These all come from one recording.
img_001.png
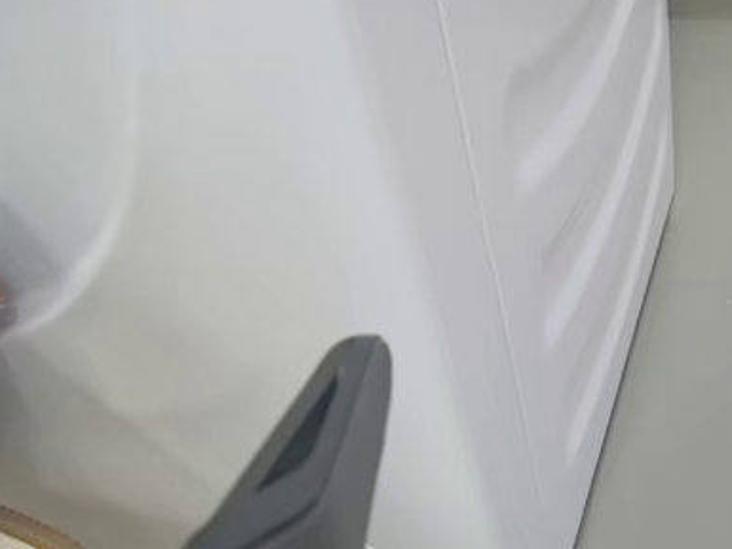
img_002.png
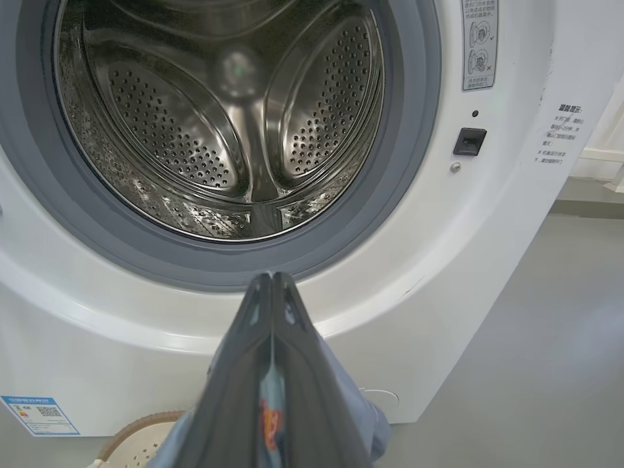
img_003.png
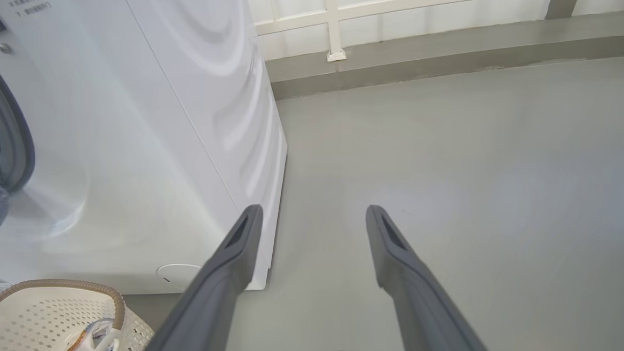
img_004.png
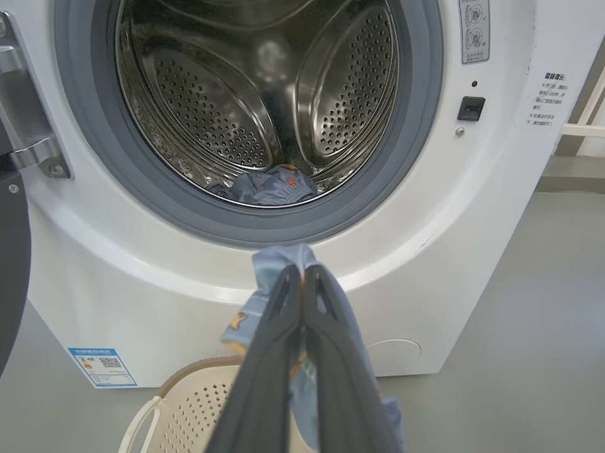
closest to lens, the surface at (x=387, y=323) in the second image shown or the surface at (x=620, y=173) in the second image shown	The surface at (x=387, y=323) in the second image shown.
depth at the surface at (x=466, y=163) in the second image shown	292 mm.
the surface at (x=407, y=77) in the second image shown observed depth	239 mm.
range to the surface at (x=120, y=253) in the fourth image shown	362 mm.
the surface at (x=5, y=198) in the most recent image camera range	253 mm.
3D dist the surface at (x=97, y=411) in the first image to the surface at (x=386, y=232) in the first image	212 mm.
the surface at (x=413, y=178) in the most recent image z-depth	341 mm.
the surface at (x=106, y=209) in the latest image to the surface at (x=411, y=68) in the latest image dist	339 mm.
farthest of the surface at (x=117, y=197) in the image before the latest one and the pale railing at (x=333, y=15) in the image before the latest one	The pale railing at (x=333, y=15) in the image before the latest one.
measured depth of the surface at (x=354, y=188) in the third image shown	610 mm.
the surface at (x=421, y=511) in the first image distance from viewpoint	412 mm.
